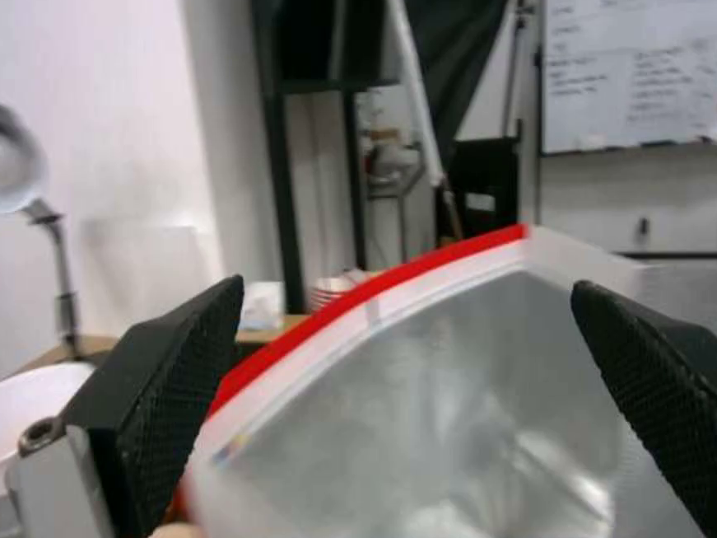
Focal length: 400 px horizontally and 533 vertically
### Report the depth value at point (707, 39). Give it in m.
1.827 meters

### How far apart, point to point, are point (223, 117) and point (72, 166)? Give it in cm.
34.6 centimeters

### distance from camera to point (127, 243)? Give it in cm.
87.7 centimeters

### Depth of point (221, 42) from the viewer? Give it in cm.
81.4 centimeters

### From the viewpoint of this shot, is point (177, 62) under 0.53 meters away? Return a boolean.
False

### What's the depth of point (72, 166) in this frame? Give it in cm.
86.8 centimeters

